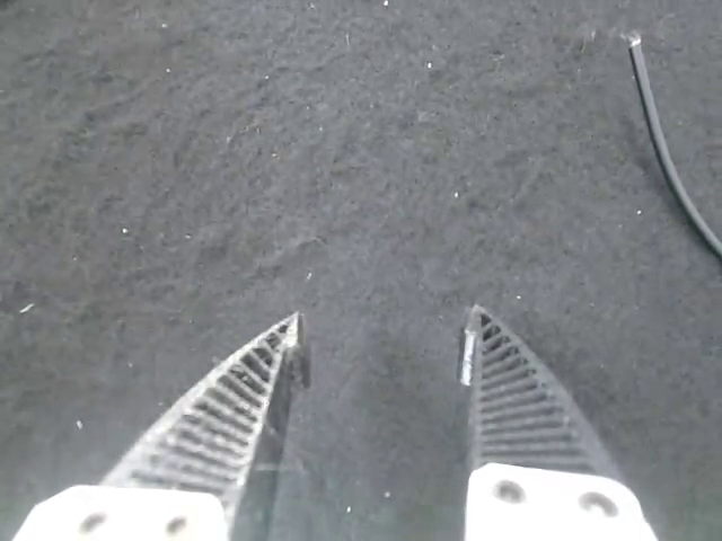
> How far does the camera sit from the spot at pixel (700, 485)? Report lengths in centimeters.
14.4 centimeters
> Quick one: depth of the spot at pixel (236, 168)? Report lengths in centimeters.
16.4 centimeters
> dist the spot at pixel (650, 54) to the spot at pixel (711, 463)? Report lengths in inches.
5.2 inches
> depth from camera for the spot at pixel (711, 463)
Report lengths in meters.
0.146 meters
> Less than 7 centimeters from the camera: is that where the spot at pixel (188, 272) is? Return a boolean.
false
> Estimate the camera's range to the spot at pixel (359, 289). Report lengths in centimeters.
15.6 centimeters
